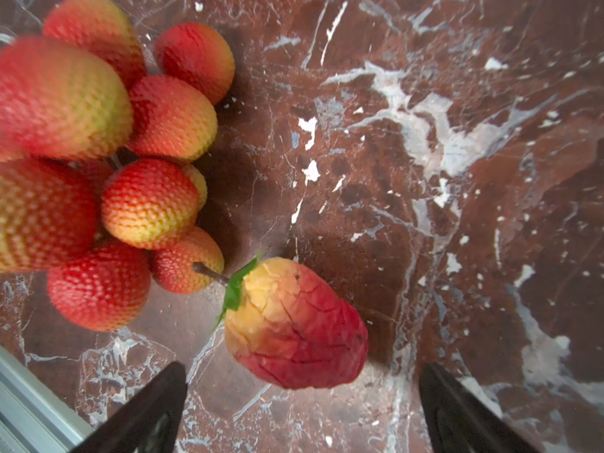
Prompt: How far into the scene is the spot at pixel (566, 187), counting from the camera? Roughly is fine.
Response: 110 millimetres.

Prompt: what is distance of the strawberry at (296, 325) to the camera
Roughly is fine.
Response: 99 millimetres.

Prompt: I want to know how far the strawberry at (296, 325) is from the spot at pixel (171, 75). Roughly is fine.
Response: 130 millimetres.

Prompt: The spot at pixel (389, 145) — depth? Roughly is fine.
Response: 131 millimetres.

